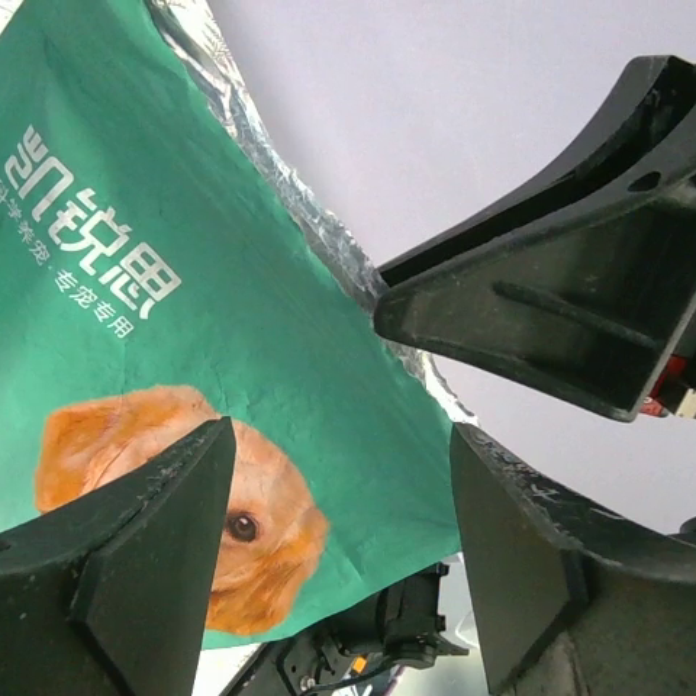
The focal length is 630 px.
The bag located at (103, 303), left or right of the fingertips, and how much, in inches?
2.9 inches left
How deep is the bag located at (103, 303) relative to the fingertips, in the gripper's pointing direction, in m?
0.055 meters
